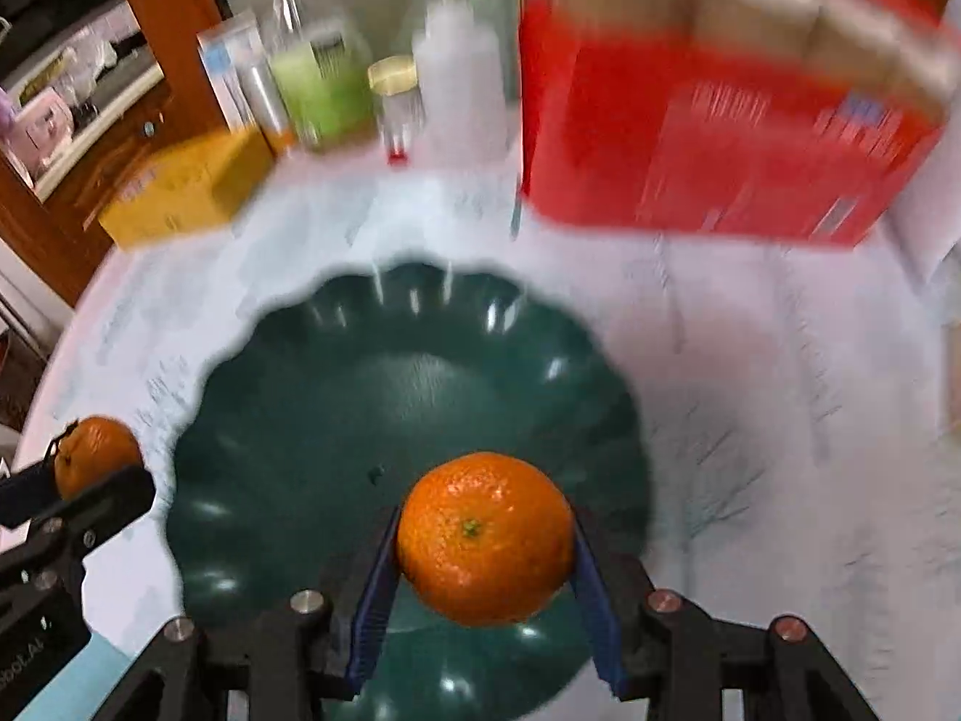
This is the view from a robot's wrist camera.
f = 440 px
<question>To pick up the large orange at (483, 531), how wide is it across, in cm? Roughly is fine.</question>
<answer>The large orange at (483, 531): about 4 cm.</answer>
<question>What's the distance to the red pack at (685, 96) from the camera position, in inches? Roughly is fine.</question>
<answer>It's 6 in away.</answer>
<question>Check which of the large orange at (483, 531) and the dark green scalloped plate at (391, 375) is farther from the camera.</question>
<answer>The dark green scalloped plate sits farther back.</answer>
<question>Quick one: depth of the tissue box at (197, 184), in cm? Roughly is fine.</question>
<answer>Somewhere near 28 cm.</answer>
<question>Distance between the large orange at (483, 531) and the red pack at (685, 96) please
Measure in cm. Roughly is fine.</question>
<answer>approx 20 cm</answer>
